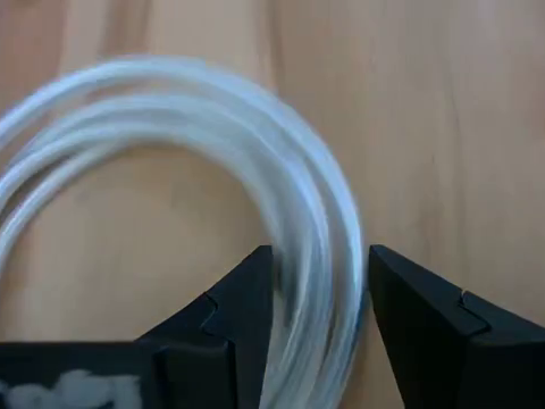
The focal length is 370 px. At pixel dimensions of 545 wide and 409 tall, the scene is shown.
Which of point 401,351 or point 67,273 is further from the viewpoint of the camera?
point 67,273

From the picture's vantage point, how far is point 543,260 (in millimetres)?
98

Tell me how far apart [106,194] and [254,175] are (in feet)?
0.189

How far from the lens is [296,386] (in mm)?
102

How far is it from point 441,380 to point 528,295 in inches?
1.85

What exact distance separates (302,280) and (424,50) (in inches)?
3.51

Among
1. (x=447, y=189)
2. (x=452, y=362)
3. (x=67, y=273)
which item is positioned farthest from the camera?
(x=67, y=273)

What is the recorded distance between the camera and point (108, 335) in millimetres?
124

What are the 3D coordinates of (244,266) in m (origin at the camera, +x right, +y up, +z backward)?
(-0.007, -0.015, -0.091)

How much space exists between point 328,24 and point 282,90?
32 mm

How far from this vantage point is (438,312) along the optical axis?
69 mm

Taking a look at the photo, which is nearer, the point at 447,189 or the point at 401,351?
the point at 401,351

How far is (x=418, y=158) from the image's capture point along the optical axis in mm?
115

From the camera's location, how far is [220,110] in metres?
0.131

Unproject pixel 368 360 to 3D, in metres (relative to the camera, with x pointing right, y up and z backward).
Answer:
(0.027, -0.044, -0.102)

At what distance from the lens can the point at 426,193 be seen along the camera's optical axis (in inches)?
4.38

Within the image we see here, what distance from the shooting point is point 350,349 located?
10.2cm
